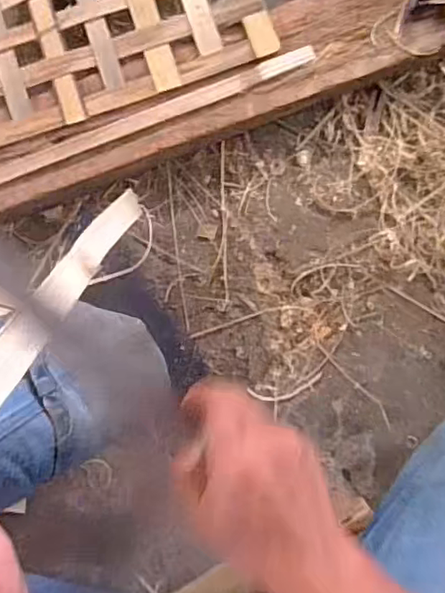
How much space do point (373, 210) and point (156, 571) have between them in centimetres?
43.8

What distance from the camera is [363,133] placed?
616mm

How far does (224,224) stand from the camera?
0.62 m

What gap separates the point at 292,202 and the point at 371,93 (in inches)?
6.06

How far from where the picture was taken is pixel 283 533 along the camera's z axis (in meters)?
0.33

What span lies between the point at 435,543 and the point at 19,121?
53.9 cm

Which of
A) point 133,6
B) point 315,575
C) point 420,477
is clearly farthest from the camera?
point 133,6

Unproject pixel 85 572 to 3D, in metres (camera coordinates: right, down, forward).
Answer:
(-0.144, 0.282, 0.617)

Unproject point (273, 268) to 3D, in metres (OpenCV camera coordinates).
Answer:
(0.055, -0.034, 0.623)

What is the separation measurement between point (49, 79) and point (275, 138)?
26.1cm

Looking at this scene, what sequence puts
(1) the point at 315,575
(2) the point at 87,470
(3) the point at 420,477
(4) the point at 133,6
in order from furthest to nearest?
(2) the point at 87,470
(4) the point at 133,6
(3) the point at 420,477
(1) the point at 315,575

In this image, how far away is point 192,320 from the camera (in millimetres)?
621

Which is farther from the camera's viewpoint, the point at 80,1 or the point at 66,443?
the point at 80,1

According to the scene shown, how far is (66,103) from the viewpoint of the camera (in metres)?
0.58

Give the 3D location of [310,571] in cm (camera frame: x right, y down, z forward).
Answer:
(4.7, 14.8, 33.3)

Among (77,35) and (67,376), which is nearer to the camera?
(67,376)

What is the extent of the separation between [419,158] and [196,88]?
25.7cm

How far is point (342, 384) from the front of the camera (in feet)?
2.02

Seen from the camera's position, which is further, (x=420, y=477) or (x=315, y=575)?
(x=420, y=477)

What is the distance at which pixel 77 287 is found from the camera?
0.32 m

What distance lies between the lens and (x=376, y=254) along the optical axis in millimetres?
612

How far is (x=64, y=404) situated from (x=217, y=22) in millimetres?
420

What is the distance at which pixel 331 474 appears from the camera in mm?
608
